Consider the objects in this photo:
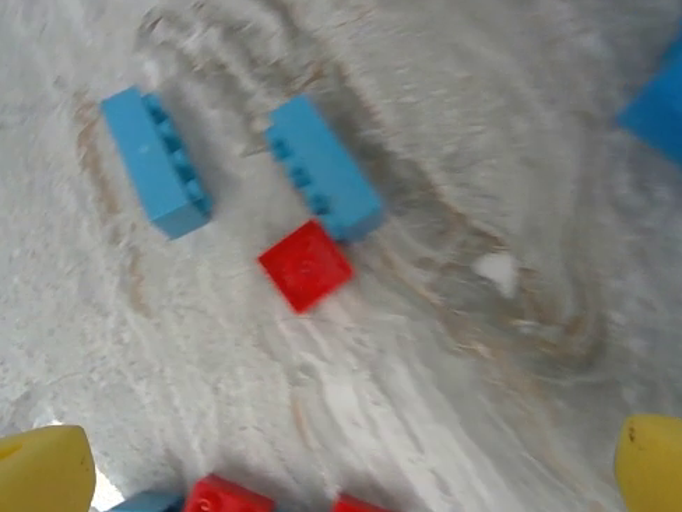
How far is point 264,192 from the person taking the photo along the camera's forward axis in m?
0.27

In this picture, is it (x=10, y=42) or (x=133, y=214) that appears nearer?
(x=133, y=214)

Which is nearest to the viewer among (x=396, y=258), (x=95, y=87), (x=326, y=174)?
(x=326, y=174)

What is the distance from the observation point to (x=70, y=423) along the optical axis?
0.25m

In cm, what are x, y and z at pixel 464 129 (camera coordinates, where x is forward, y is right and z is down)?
(26.9, 6.2, -6.3)

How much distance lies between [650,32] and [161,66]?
25.6 cm

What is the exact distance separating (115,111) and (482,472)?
226 millimetres

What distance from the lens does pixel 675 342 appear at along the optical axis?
243 millimetres

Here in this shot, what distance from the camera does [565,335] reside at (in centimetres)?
24.5

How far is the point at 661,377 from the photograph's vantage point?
0.787 feet

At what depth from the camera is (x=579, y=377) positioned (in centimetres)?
24.1

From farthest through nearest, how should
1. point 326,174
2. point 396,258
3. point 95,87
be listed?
point 95,87 > point 396,258 > point 326,174

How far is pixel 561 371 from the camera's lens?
0.24 metres

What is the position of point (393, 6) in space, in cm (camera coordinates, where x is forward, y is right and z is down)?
(28.5, 2.8, -13.3)

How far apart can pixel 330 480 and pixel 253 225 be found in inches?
4.69

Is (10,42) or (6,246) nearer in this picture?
(6,246)

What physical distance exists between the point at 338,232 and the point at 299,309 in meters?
0.04

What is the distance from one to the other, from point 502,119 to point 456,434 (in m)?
0.15

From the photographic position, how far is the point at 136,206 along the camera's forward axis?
265 millimetres

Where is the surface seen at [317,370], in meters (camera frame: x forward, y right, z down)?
(0.246, -0.010, 0.051)

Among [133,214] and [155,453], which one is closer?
[155,453]

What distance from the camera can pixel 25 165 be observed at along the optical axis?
0.27 meters

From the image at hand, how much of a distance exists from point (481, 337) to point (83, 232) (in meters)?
0.19
